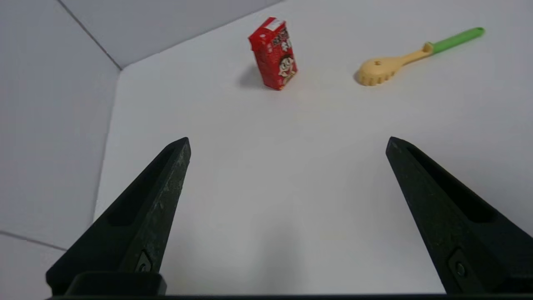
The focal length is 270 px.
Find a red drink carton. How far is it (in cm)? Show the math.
Position in the image: (269, 38)
Edge pixels: (264, 22), (282, 88)
Span in the image = sqrt((282 - 264)^2 + (88 - 22)^2) = 68 px
Real span: about 9.1 cm
Depth = focal length * real span / span in the image = 270 * 9.1 / 68 = 36.1 cm
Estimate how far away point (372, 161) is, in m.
0.295
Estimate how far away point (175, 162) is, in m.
0.104
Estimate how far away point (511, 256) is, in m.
0.064
